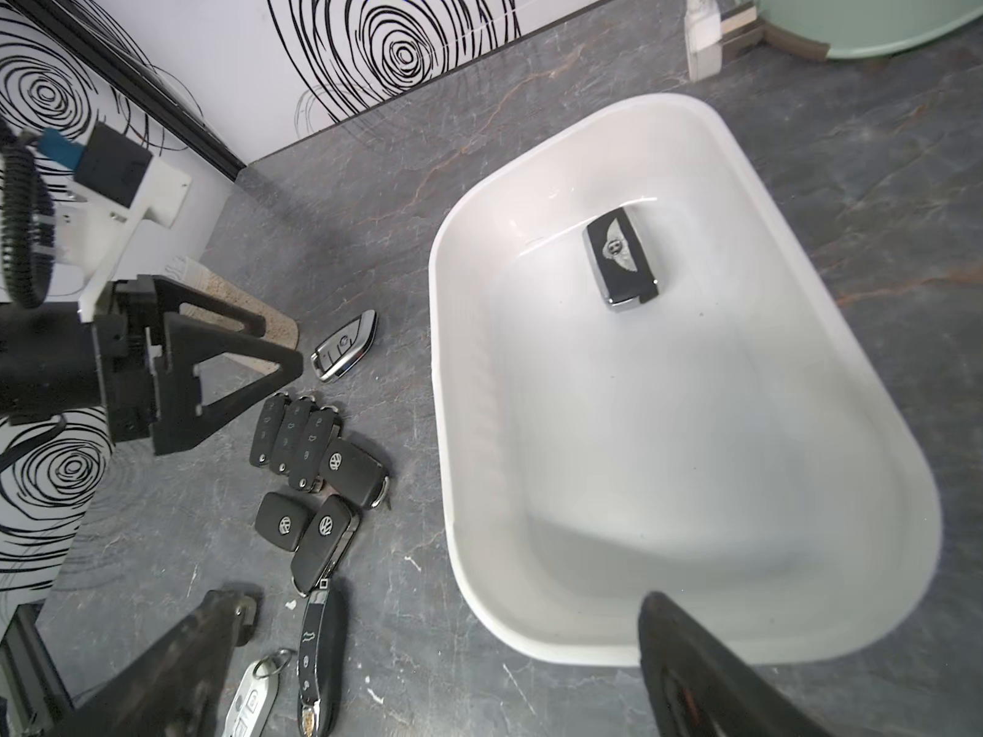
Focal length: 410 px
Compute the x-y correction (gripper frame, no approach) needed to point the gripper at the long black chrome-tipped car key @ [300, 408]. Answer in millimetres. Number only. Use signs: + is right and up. (-126, -110)
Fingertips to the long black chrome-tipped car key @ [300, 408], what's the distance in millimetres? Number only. 304
